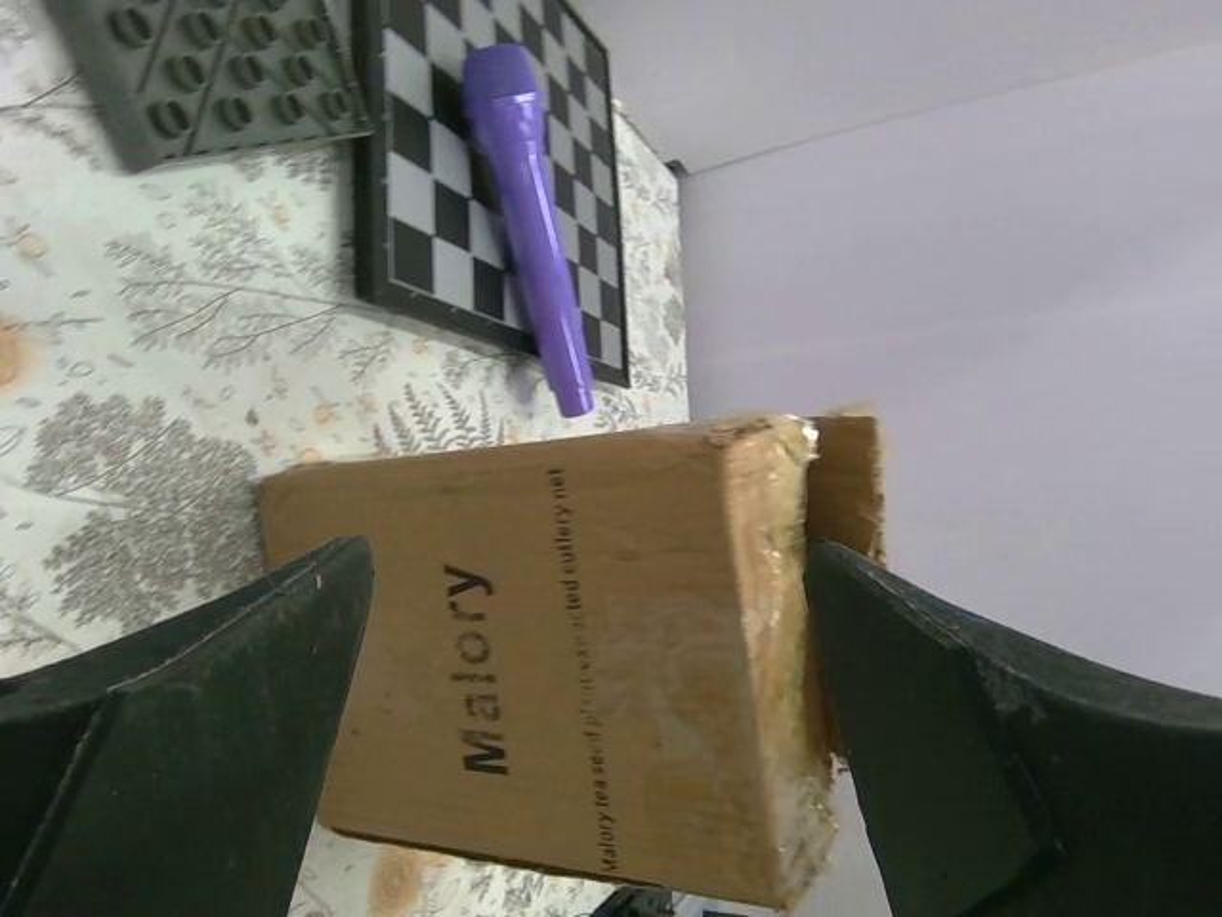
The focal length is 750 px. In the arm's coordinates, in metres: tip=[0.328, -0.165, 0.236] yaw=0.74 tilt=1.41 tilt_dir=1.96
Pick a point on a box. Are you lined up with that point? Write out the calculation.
Box: pixel (587, 698)
Going straight down, the gripper lands: left of the picture
Offset right in the picture ≈ 0.105 m
Offset up in the picture ≈ -0.026 m
Picture right, in the arm's axes = (cos(yaw), sin(yaw)) = (cos(0.74), sin(0.74)) = (0.738, 0.674)
Picture up, in the arm's axes = (-sin(yaw), cos(yaw)) = (-0.674, 0.738)
Move = offset right · picture right + offset up · picture up = 0.105 · (0.738, 0.674) + (-0.026) · (-0.674, 0.738) = (0.095, 0.052) m
Target = tip + move = (0.328, -0.165) + (0.095, 0.052) = (0.423, -0.113) m
Length of the move = √(0.095² + 0.052²) = 0.108 m
Lined up (within 0.02 m)? 0.108 ≥ 0.02, so no
